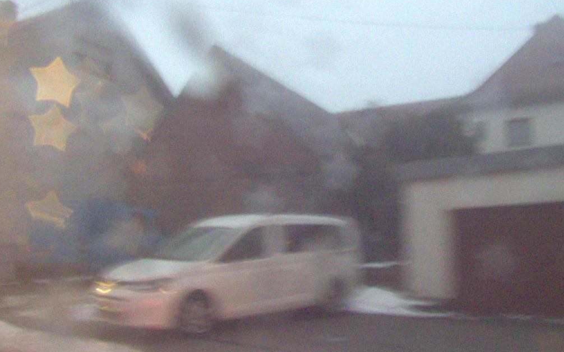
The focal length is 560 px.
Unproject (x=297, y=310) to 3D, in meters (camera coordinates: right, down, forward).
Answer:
(0.27, 2.20, 9.29)

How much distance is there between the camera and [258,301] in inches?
338

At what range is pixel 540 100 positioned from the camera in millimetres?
22374

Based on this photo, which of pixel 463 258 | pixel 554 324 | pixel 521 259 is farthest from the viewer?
pixel 463 258

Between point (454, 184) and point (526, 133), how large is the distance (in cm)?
1435

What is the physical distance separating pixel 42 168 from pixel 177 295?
13947 mm

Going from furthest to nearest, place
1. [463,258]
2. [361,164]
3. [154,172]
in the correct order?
[154,172] → [361,164] → [463,258]

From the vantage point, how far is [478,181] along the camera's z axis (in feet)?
33.2

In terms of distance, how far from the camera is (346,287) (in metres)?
10.4

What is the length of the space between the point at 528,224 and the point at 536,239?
0.29m

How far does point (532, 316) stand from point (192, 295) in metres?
5.91

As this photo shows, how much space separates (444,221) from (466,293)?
4.50ft

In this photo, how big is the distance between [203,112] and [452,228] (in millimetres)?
12820

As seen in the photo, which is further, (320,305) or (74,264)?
(74,264)

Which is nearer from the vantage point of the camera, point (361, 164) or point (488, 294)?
point (488, 294)

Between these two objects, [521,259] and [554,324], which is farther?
[521,259]

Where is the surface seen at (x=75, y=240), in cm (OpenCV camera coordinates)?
(-555, 169, 1524)

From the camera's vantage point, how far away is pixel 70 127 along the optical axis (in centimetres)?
2084

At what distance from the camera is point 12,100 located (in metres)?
19.0

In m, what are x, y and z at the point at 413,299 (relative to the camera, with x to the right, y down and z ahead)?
(2.57, 2.34, 10.64)

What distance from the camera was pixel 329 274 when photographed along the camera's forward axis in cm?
972

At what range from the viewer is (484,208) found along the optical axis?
10.2 meters

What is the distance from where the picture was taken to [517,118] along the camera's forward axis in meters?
22.9
